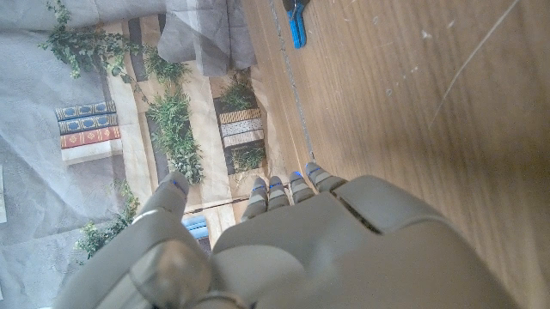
* **dist the spot at pixel (123, 165) to the spot at pixel (53, 143) (cm):** 17.3
* **the spot at pixel (473, 207) depth estimate (cm):** 10.1
* **camera-nearest of the spot at pixel (47, 190) and the spot at pixel (415, 38):** spot at pixel (415, 38)
* **depth to the spot at pixel (394, 59) (cm):** 12.4
* **the spot at pixel (159, 99) observed depth (cm):** 52.4
* **camera-to-spot at pixel (123, 165) distance (cm):** 51.0
